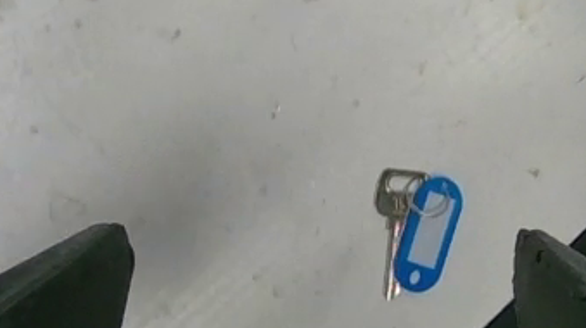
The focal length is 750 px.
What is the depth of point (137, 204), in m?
0.268
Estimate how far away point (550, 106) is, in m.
0.334
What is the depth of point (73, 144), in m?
0.260
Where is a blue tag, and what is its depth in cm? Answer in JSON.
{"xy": [433, 216], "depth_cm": 30.8}
